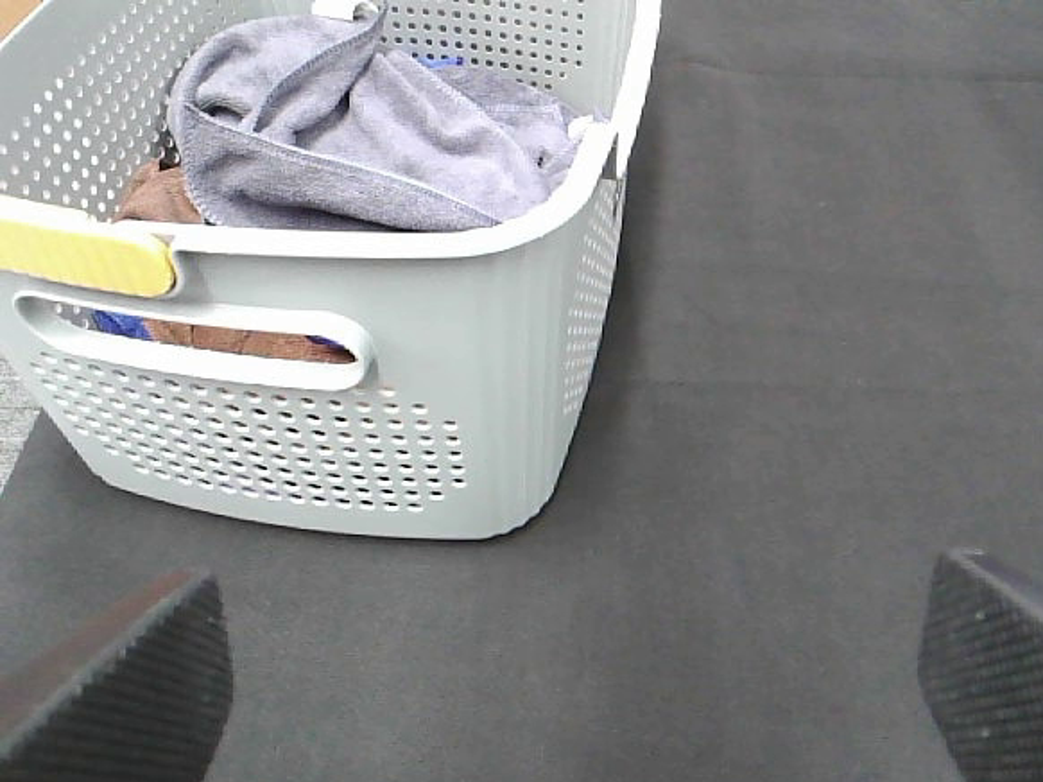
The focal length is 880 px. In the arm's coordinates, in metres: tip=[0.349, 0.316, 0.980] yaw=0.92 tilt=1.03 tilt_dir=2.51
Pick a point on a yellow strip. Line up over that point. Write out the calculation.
Yellow strip: at (81, 257)
Where the gripper would land: below the picture
Error right in the picture ≈ -0.141 m
Error up in the picture ≈ 0.140 m
Picture right, in the arm's axes = (cos(yaw), sin(yaw)) = (cos(0.92), sin(0.92)) = (0.606, 0.796)
Picture up, in the arm's axes = (-sin(yaw), cos(yaw)) = (-0.796, 0.606)
Move = error right × picture right + error up × picture up = -0.141 × (0.606, 0.796) + 0.140 × (-0.796, 0.606) = (-0.197, -0.027) m
Target = tip + move = (0.349, 0.316) + (-0.197, -0.027) = (0.152, 0.289) m
Distance to move = √((-0.197)² + (-0.027)²) = 0.199 m
Lined up already (within 0.02 m)? 0.199 ≥ 0.02, so no
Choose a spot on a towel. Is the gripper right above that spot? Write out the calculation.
Towel: at (361, 135)
Where the gripper would land: below the picture
Error right in the picture ≈ -0.120 m
Error up in the picture ≈ 0.385 m
Picture right, in the arm's axes = (cos(yaw), sin(yaw)) = (cos(0.92), sin(0.92)) = (0.606, 0.796)
Picture up, in the arm's axes = (-sin(yaw), cos(yaw)) = (-0.796, 0.606)
Move = error right × picture right + error up × picture up = -0.120 × (0.606, 0.796) + 0.385 × (-0.796, 0.606) = (-0.379, 0.138) m
Target = tip + move = (0.349, 0.316) + (-0.379, 0.138) = (-0.030, 0.454) m
Distance to move = √((-0.379)² + 0.138²) = 0.403 m
Lined up (within 0.02 m)? 0.403 ≥ 0.02, so no
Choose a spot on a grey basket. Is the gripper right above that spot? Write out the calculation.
Grey basket: at (450, 413)
Where the gripper would land: below the picture
Error right in the picture ≈ -0.043 m
Error up in the picture ≈ 0.141 m
Picture right, in the arm's axes = (cos(yaw), sin(yaw)) = (cos(0.92), sin(0.92)) = (0.606, 0.796)
Picture up, in the arm's axes = (-sin(yaw), cos(yaw)) = (-0.796, 0.606)
Move = error right × picture right + error up × picture up = -0.043 × (0.606, 0.796) + 0.141 × (-0.796, 0.606) = (-0.138, 0.051) m
Target = tip + move = (0.349, 0.316) + (-0.138, 0.051) = (0.211, 0.367) m
Distance to move = √((-0.138)² + 0.051²) = 0.147 m
Lined up (within 0.02 m)? 0.147 ≥ 0.02, so no
